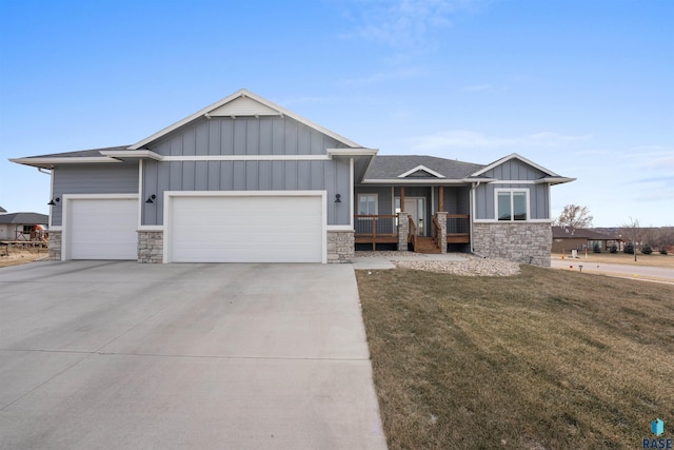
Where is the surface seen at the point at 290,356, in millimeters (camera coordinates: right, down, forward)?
(-558, 1569, 3434)

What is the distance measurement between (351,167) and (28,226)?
45936 mm

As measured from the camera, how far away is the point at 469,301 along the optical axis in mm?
5500

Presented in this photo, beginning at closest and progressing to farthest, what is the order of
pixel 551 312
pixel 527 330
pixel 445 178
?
pixel 527 330 → pixel 551 312 → pixel 445 178

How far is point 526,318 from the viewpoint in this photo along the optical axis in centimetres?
472

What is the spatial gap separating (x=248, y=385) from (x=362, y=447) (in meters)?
1.33

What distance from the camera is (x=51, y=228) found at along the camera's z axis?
10.2 meters

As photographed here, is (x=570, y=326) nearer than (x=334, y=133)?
Yes

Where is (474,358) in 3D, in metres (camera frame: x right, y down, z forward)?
(1.56, 1.52, 3.28)

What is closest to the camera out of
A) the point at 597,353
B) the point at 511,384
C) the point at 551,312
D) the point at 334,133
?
the point at 511,384

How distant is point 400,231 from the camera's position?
13.1 metres

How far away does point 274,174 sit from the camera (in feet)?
29.8

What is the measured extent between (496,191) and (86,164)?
16.4m

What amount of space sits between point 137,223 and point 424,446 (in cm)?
1094

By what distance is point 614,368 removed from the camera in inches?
125

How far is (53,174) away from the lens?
10.3 meters

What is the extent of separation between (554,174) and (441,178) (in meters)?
4.93

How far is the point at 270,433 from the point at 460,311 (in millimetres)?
3775

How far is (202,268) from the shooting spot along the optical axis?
8203mm

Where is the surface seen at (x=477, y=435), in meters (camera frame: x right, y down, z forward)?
(1.03, 1.54, 2.11)

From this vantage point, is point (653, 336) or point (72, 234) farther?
point (72, 234)

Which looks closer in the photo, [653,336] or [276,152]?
[653,336]

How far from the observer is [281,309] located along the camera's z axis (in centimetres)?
497
